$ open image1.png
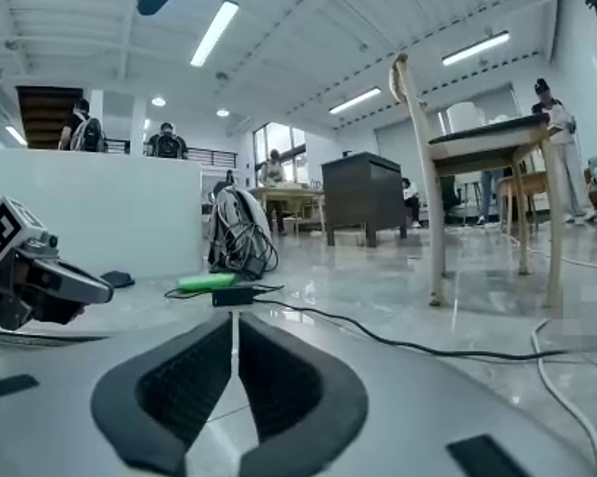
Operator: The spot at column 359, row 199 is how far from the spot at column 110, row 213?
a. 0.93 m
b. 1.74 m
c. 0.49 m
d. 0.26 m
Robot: b.
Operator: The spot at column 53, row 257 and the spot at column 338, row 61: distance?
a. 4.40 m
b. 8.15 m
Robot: a.
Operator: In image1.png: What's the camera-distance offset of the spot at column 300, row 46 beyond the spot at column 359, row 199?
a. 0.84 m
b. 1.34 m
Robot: a.
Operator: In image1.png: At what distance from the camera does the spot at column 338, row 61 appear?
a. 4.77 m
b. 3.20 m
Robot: b.
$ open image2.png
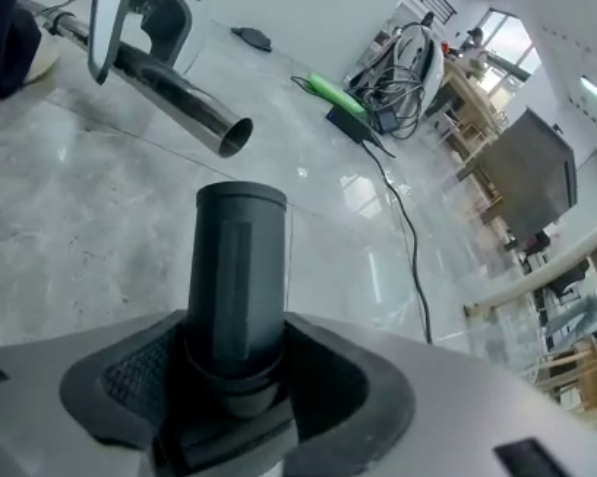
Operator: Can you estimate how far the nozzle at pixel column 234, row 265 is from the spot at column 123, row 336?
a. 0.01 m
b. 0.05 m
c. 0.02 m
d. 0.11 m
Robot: b.
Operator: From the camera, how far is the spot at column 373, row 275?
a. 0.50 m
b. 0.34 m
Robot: b.
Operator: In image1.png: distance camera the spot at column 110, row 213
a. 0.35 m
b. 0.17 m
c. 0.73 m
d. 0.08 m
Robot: c.
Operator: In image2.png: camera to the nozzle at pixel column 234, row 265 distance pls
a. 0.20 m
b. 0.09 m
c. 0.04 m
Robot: b.
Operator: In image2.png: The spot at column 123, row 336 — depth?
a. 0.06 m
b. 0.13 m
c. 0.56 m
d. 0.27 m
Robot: a.
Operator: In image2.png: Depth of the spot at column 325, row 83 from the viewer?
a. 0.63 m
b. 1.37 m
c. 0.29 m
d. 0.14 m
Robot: a.
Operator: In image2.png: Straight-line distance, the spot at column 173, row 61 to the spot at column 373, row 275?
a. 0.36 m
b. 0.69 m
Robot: a.
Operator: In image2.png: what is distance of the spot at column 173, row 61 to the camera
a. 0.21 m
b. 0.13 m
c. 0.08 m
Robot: b.
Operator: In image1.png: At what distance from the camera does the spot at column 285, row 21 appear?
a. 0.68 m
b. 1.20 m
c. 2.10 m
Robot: c.
